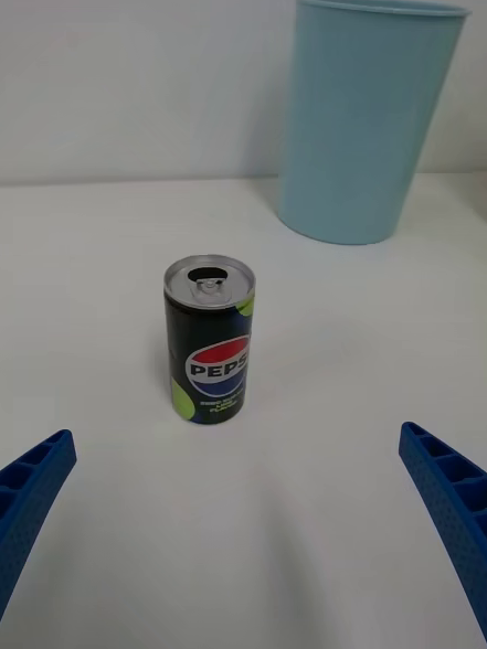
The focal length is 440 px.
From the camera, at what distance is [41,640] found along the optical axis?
0.19 meters

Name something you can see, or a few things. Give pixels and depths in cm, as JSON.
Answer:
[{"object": "light blue bin", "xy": [368, 117], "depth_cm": 40.0}, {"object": "can", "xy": [209, 339], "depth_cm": 23.7}]

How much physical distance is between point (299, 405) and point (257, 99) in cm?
43.7

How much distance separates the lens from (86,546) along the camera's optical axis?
21.8cm

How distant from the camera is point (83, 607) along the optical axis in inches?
7.76

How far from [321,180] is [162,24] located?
0.27 meters

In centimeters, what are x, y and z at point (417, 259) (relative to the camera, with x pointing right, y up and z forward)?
(19.2, 7.1, 47.5)

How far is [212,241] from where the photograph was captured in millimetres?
488

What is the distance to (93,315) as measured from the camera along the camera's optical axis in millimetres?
370

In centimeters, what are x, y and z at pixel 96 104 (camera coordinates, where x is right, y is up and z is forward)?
(-18.4, 27.6, 53.5)

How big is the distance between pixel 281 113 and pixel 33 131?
322 mm

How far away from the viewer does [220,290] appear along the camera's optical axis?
24.0 cm

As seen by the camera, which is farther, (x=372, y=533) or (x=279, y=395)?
(x=279, y=395)

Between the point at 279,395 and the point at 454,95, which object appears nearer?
the point at 279,395

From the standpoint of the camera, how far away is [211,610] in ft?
0.66

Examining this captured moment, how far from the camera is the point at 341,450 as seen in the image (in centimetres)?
27.4

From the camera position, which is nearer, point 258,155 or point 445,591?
point 445,591

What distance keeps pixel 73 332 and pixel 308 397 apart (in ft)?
0.63
